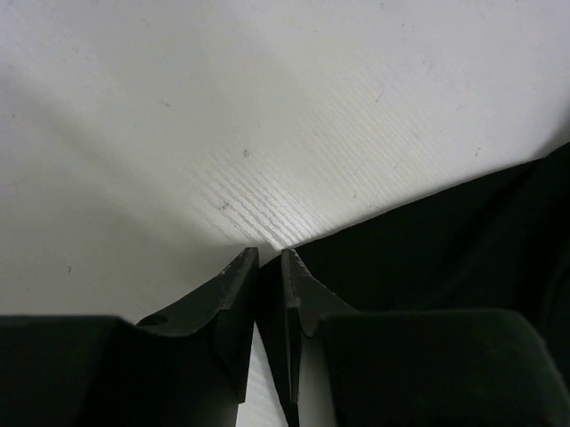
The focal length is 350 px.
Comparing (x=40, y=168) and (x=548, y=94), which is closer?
(x=40, y=168)

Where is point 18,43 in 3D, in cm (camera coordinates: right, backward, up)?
(-8.8, -11.6, 5.9)

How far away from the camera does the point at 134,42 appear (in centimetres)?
13.0

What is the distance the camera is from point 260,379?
159 mm

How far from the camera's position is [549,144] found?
23.2cm

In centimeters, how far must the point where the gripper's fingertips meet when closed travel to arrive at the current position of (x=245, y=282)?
4.2

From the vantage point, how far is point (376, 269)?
0.589ft

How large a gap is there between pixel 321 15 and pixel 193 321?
5.89 inches

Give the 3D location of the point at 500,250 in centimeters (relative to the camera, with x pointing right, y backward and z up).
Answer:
(13.8, -21.4, -2.0)

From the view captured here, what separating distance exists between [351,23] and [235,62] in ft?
0.208

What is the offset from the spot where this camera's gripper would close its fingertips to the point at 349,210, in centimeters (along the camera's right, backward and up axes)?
(4.0, -2.3, 2.1)

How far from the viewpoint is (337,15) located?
16.3 centimetres

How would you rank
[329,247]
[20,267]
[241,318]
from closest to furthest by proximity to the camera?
[241,318] < [20,267] < [329,247]

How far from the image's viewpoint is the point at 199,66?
14.0 centimetres

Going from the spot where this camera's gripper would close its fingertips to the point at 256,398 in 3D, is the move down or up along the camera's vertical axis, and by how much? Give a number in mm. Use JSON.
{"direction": "down", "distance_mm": 66}

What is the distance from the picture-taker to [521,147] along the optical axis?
221 mm

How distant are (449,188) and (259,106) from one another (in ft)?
0.392

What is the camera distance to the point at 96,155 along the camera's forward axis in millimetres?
127

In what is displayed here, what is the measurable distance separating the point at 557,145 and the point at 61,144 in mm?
292

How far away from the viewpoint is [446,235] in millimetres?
196

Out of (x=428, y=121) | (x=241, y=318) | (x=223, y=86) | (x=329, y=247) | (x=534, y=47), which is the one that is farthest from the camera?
(x=534, y=47)

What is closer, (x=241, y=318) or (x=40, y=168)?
(x=241, y=318)

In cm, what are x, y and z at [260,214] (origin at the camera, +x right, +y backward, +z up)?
(-0.8, -15.3, 0.2)

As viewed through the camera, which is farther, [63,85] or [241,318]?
[63,85]

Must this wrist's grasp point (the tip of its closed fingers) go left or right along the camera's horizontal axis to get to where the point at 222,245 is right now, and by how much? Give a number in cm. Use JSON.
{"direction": "left", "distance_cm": 1.9}

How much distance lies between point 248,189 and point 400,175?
85mm

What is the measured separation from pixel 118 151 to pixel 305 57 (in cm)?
9.1
